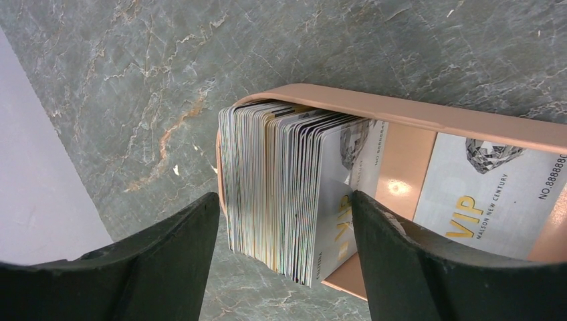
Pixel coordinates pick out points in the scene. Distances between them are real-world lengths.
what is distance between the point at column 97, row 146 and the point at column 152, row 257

28.9 centimeters

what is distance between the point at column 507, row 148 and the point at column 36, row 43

40.3 centimeters

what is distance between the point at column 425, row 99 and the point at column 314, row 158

6.8 centimeters

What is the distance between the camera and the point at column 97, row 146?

30.7 centimeters

